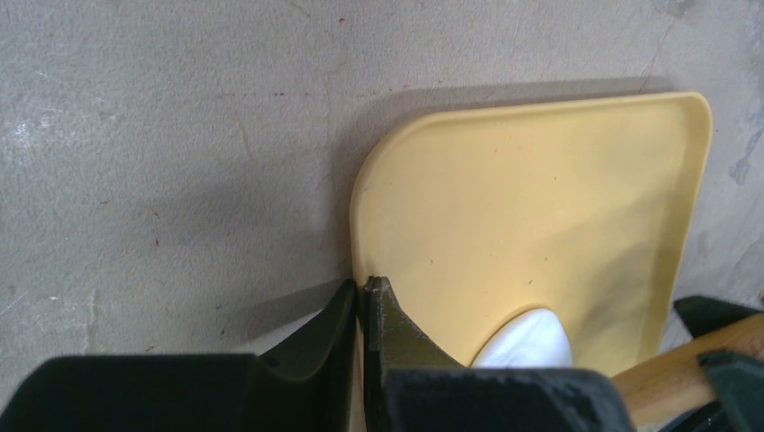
**By how much, and which way, is the wooden rolling pin off to the side of the gripper? (in inches) Round it.**
right by 5

**left or right of the gripper, the yellow tray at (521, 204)?**
right

**Camera-to-yellow tray range? (in inches) Round it. Number only.**
7

